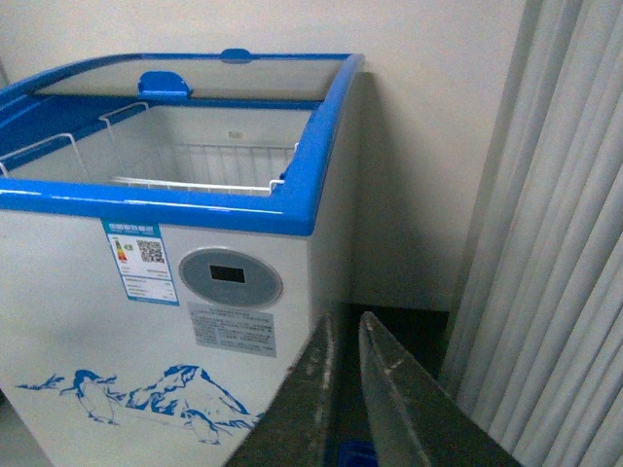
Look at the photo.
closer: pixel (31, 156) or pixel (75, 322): pixel (75, 322)
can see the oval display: yes
